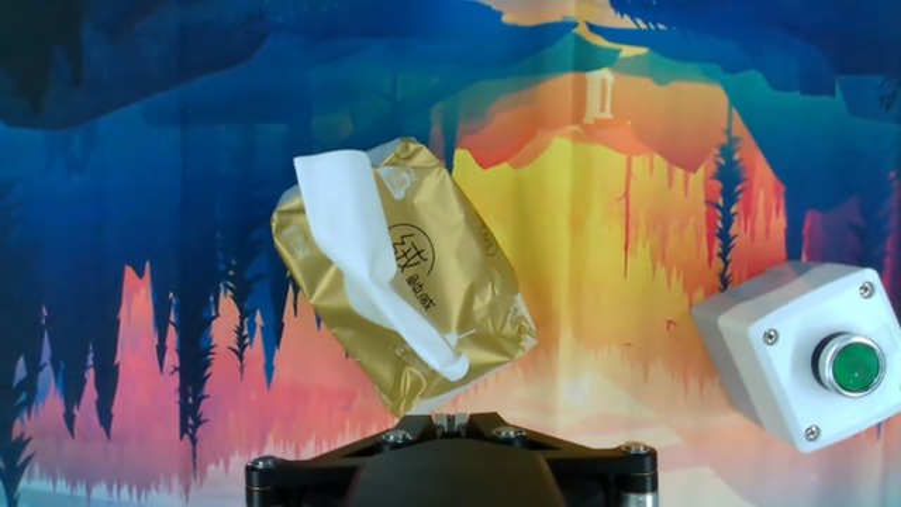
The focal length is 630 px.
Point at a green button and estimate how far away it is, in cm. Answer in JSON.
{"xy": [858, 368], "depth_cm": 29.4}
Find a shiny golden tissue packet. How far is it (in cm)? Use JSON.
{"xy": [401, 268], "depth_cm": 30.9}
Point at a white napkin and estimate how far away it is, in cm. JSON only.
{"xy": [352, 224], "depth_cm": 28.0}
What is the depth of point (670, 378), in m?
0.38
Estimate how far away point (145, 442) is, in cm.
36.9
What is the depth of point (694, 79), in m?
0.37
